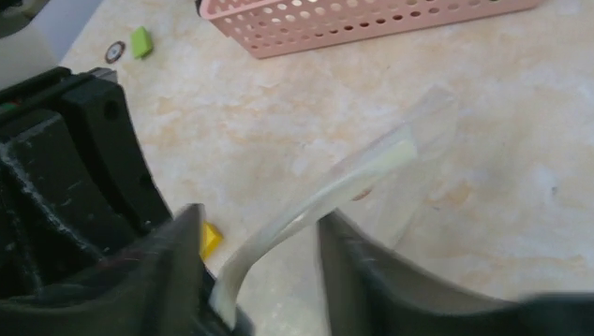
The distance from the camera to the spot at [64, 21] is 69 centimeters.
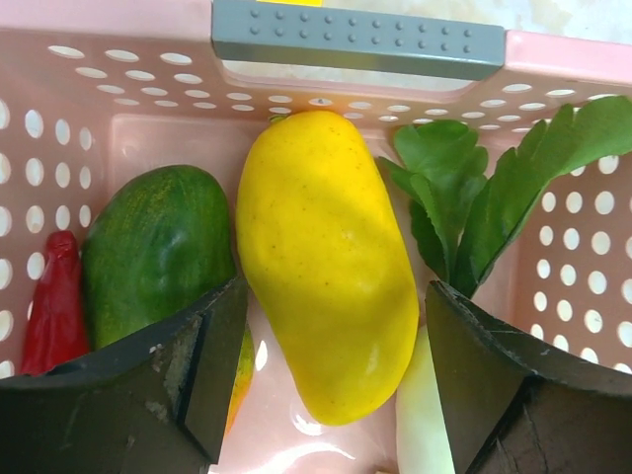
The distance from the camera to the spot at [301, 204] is 14 centimeters.
